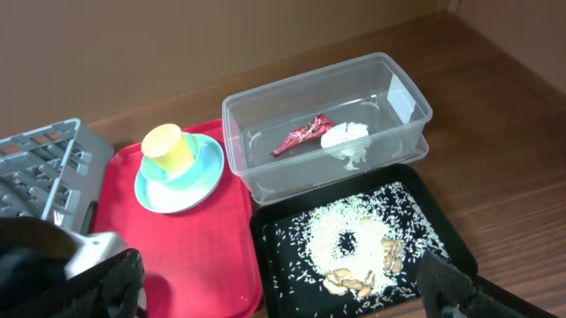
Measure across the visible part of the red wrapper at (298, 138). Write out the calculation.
Physical span ≈ 13.1 cm
Endpoints: (272, 155), (329, 119)
Span in the image = √((329 - 272)² + (155 - 119)²) = 67 px
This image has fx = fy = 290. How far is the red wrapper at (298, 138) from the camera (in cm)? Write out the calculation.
Depth = focal length · physical span / span in the image = 290 · 13.1 / 67 = 56.7 cm
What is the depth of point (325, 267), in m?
0.416
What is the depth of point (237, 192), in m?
0.524
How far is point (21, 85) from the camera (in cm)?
64.0
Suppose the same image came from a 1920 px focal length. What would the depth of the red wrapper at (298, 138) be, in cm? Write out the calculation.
Depth = focal length · physical span / span in the image = 1920 · 13.1 / 67 = 375.4 cm
